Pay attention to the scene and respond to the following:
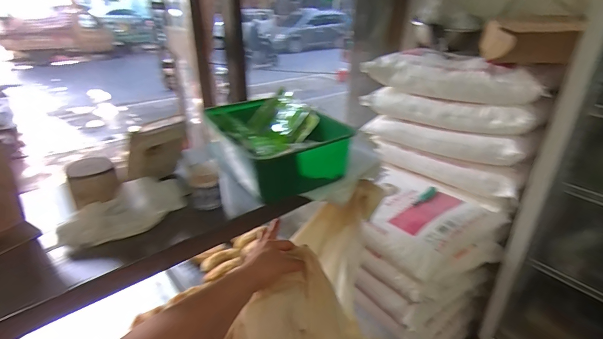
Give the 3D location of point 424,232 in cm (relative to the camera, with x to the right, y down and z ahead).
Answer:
(39.6, 20.3, 105.1)

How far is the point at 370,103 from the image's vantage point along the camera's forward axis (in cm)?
159.1

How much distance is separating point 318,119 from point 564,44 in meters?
0.892

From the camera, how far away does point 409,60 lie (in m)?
1.404

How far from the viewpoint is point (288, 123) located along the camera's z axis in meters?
0.737

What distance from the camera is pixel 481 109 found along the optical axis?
1.177m

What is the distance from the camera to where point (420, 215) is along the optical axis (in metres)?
1.174

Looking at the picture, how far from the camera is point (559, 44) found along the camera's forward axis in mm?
1020

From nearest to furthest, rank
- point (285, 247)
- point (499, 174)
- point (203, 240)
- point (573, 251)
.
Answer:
point (203, 240) → point (285, 247) → point (573, 251) → point (499, 174)

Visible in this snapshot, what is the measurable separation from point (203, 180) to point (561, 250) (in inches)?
45.43

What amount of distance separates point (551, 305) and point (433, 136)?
70.2cm

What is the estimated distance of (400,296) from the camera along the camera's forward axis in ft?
3.648

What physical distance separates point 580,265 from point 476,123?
55.4 cm

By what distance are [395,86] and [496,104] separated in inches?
16.63

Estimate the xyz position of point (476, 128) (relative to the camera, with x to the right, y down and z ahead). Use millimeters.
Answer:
(641, -150, 1203)

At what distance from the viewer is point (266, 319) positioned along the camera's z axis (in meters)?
0.575

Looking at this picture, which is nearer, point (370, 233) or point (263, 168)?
point (263, 168)

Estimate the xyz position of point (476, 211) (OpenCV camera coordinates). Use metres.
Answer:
(0.629, 0.152, 1.178)

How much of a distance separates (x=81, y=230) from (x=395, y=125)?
52.22 inches

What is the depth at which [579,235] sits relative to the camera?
3.338 feet

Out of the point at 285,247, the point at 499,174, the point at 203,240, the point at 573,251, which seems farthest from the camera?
the point at 499,174

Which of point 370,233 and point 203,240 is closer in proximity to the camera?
point 203,240
